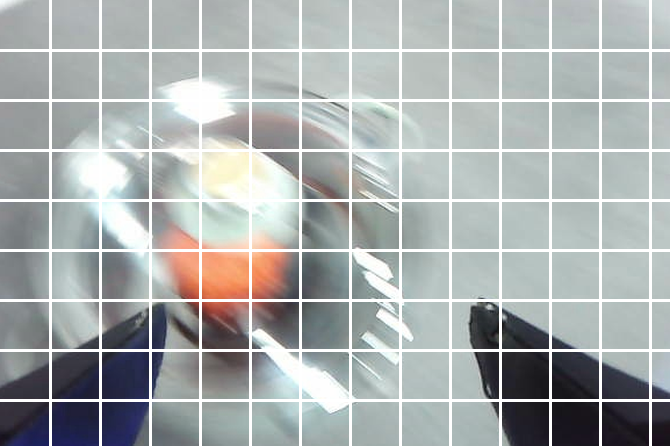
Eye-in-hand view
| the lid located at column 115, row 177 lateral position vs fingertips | Left by 0.14 m. |
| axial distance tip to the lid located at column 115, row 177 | 0.24 m. |
